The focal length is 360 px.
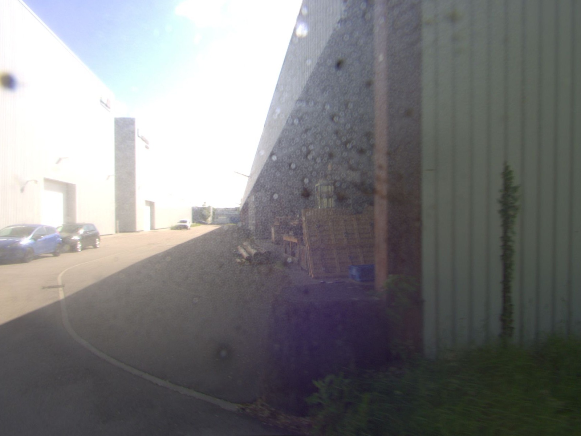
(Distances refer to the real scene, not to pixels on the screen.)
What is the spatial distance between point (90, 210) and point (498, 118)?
3396cm

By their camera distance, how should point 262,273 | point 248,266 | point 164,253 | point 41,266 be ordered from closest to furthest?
1. point 262,273
2. point 248,266
3. point 41,266
4. point 164,253

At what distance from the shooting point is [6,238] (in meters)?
13.5

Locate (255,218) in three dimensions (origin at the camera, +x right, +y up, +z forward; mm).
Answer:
(-2905, -12, 29558)

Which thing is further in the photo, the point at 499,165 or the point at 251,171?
the point at 251,171

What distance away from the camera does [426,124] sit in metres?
3.42

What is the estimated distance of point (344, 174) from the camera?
37.1ft

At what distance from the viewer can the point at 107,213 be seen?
116 feet

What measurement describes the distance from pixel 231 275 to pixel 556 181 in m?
7.44

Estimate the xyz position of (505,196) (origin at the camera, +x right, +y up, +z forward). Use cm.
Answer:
(209, 20, 357)

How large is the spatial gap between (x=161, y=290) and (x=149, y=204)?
5155 cm

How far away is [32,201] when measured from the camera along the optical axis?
72.6 ft

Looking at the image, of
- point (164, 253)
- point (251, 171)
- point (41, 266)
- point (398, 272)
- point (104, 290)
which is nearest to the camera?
point (398, 272)

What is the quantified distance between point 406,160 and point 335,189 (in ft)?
27.5

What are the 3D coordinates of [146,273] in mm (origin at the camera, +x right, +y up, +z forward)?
(-4171, -1557, 10141)

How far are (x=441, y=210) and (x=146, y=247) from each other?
21515 millimetres

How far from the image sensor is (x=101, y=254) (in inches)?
680

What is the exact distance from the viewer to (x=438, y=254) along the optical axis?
347cm

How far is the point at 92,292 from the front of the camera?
316 inches

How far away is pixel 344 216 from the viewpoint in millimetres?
9224

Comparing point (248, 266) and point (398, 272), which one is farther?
point (248, 266)

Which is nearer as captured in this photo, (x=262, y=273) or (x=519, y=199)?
(x=519, y=199)

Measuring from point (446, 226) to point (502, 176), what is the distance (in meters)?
0.74
